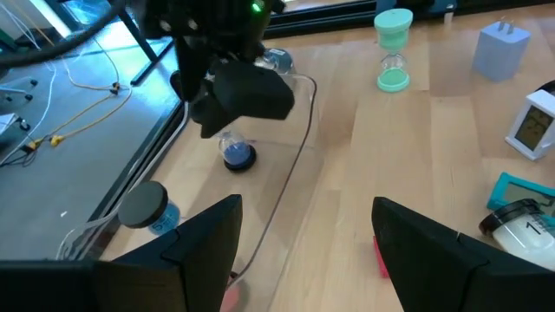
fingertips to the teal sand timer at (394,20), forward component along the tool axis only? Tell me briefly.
Around 0.273 m forward.
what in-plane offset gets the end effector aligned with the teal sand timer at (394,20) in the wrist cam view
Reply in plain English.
0.125 m right and 0.098 m up to line up with the teal sand timer at (394,20).
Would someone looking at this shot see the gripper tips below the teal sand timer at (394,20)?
Yes.
